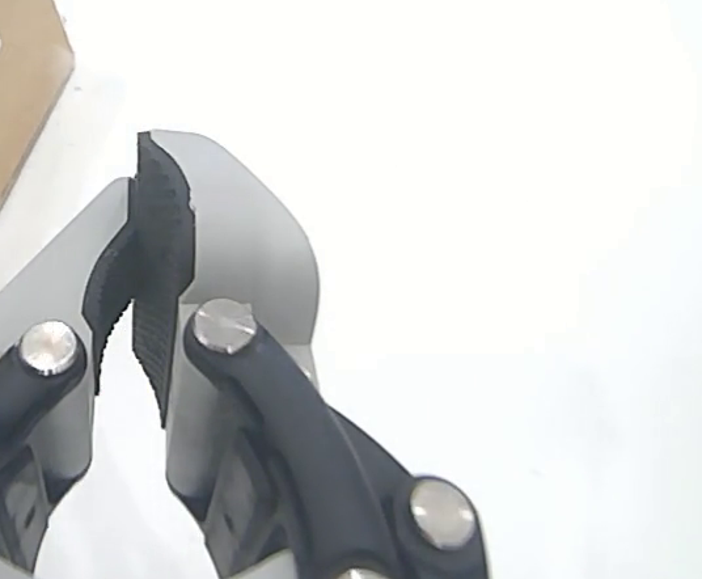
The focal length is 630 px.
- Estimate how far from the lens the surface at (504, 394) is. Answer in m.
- Roughly 0.277 metres from the viewpoint.
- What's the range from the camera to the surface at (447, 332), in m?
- Roughly 0.286 metres.
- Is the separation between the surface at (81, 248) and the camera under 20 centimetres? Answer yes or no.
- Yes.
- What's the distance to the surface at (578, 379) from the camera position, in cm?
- Roughly 28.1 centimetres from the viewpoint.
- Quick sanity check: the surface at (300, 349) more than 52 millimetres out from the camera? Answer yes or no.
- Yes.
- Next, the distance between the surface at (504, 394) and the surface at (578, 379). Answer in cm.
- About 2.9 centimetres, straight-line.
